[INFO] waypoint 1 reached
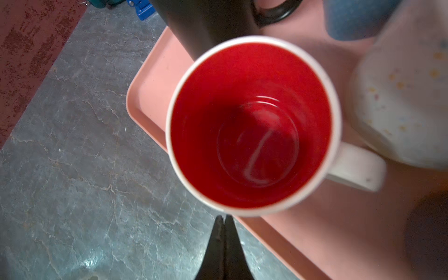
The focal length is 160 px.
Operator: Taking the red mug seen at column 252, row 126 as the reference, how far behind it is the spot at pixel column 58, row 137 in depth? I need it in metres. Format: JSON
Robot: {"answer_m": 0.118}
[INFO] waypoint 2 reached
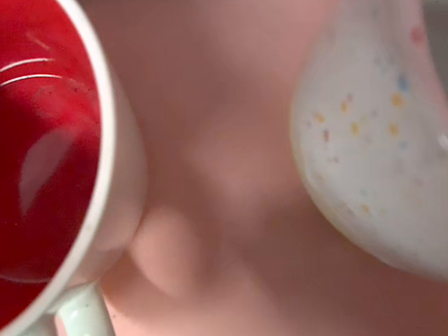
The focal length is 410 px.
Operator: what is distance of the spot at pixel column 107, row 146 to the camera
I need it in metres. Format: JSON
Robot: {"answer_m": 0.074}
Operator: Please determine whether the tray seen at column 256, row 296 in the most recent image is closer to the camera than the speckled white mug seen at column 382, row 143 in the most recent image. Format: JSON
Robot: {"answer": false}
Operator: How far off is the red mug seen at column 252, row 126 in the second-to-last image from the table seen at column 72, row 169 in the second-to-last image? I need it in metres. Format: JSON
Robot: {"answer_m": 0.272}
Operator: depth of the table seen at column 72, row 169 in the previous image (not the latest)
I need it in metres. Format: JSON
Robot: {"answer_m": 0.235}
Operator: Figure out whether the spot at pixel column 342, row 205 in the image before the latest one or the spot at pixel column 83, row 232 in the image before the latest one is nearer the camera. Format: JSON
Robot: {"answer": "spot at pixel column 342, row 205 in the image before the latest one"}
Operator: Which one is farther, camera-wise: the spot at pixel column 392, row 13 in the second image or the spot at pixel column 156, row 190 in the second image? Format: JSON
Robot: {"answer": "spot at pixel column 156, row 190 in the second image"}
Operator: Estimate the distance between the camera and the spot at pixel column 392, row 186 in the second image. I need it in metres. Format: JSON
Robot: {"answer_m": 0.088}
